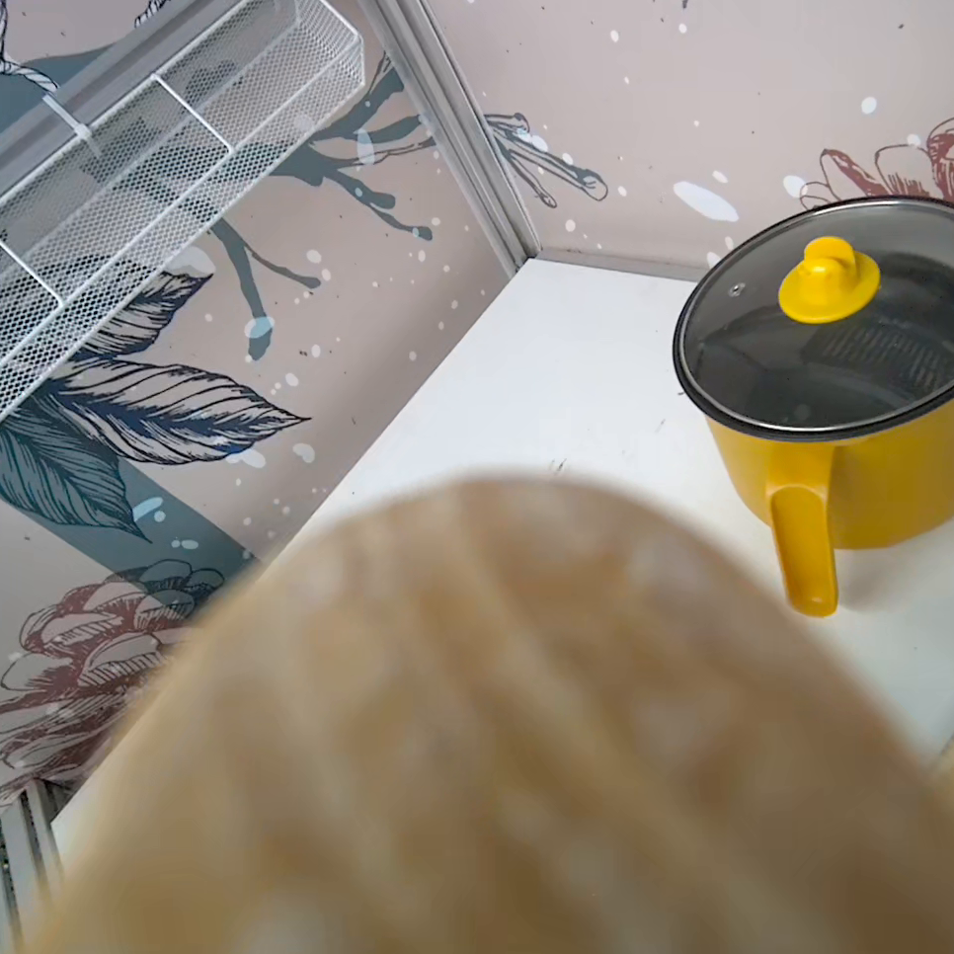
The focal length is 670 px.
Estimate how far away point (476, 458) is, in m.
0.620
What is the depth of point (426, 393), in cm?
71.6
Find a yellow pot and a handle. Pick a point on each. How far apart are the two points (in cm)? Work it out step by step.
Yellow pot: at (845, 335), depth ≈ 34.1 cm
Handle: at (799, 462), depth ≈ 32.3 cm
Offset across the image ≈ 6.9 cm
Depth offset = 34.1 − 32.3 = 1.8 cm
Distance = √(offset across the image² + depth offset²) = √(6.9² + 1.8²) = 7.1 cm
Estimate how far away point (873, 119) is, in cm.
45.9
